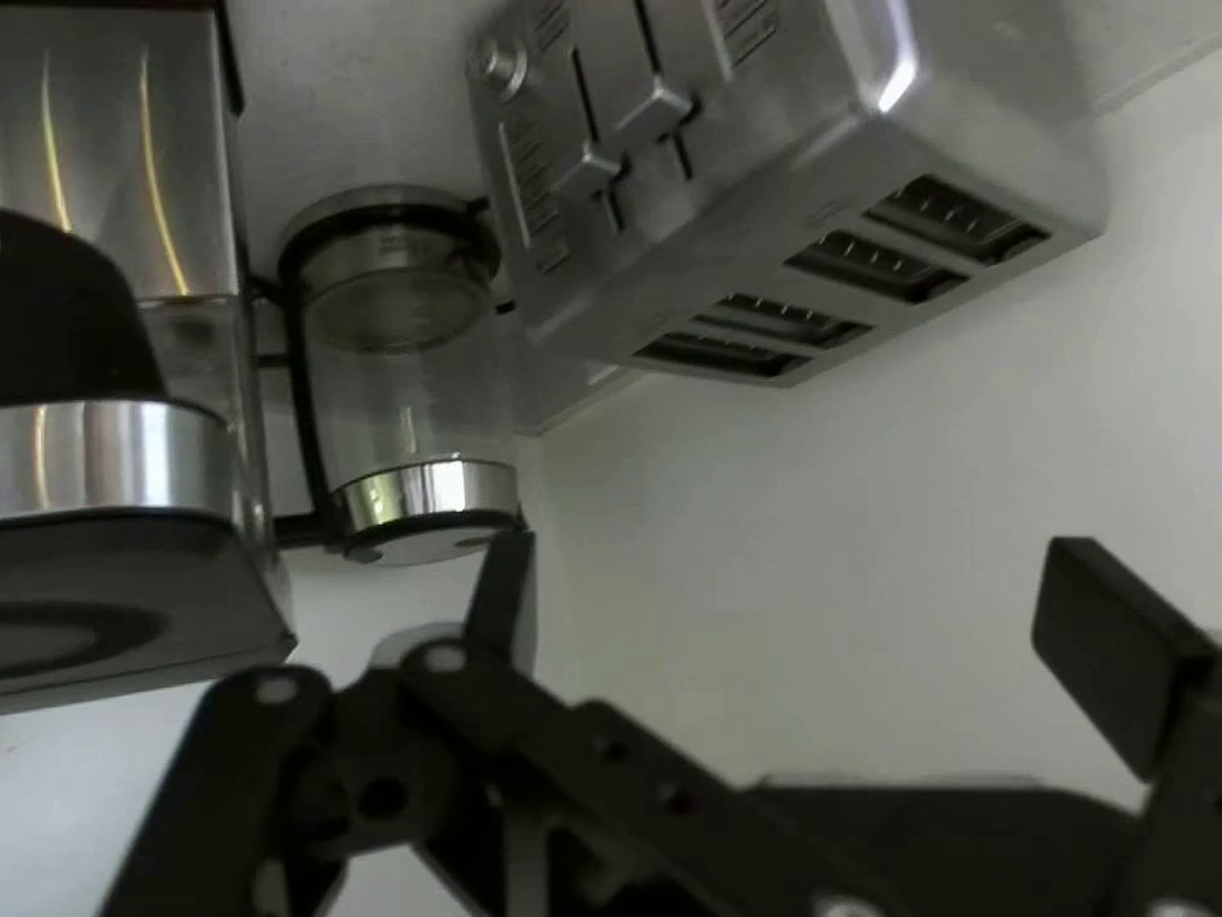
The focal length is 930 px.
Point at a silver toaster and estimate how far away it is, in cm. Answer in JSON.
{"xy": [770, 191], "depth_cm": 43.4}
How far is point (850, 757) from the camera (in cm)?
68.9
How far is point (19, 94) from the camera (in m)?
0.427
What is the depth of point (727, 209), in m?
0.446
